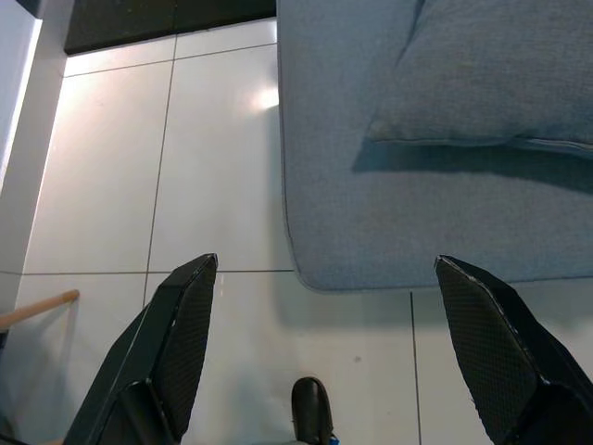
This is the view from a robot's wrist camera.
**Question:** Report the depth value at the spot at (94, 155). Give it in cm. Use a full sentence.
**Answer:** The camera sees the spot at (94, 155) at a depth of 91.4 centimetres.

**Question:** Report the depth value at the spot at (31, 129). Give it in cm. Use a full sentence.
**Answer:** The camera sees the spot at (31, 129) at a depth of 98.1 centimetres.

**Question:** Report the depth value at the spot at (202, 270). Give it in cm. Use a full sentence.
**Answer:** The camera sees the spot at (202, 270) at a depth of 9.9 centimetres.

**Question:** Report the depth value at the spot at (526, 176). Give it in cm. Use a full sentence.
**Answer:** The camera sees the spot at (526, 176) at a depth of 37.4 centimetres.

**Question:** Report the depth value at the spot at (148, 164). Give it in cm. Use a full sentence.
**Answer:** The camera sees the spot at (148, 164) at a depth of 87.3 centimetres.

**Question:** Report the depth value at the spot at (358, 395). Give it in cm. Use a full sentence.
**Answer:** The camera sees the spot at (358, 395) at a depth of 64.9 centimetres.

